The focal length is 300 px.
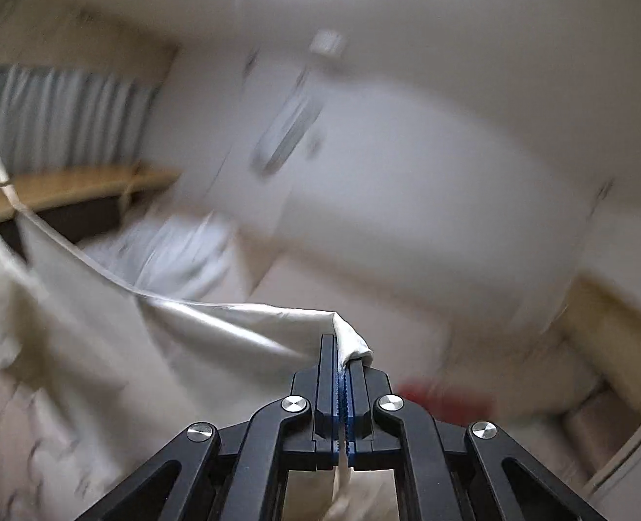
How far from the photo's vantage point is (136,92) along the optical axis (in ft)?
3.548

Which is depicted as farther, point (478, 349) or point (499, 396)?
point (478, 349)

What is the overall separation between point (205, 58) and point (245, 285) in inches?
44.16

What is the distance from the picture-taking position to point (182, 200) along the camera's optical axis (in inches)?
54.28

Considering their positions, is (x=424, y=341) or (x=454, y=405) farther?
(x=424, y=341)

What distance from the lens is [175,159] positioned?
4.359 feet

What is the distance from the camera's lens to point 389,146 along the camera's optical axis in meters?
1.119

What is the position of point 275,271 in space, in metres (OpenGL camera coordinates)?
(-0.158, -0.039, -1.057)

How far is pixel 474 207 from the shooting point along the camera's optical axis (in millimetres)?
1102

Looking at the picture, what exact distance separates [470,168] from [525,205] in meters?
0.294

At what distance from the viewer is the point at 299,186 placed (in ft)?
4.068

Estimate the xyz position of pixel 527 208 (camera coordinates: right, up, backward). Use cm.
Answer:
(86.5, 22.3, -104.2)

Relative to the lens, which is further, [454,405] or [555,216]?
[555,216]

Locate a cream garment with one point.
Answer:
(150, 321)

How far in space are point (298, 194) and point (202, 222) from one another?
479 mm

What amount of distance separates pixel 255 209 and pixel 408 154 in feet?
2.250

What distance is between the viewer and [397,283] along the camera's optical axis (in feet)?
4.080

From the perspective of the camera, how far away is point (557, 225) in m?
1.023
